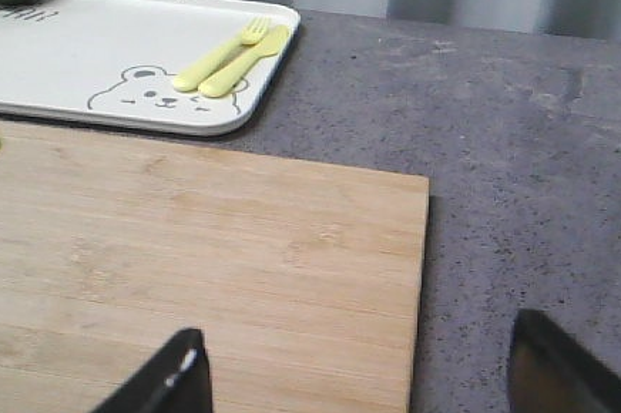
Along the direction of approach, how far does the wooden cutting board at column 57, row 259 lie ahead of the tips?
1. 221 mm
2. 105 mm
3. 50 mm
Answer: 1
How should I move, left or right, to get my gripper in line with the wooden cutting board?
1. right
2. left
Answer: 2
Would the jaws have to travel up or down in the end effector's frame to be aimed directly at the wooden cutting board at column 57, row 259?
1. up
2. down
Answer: 2
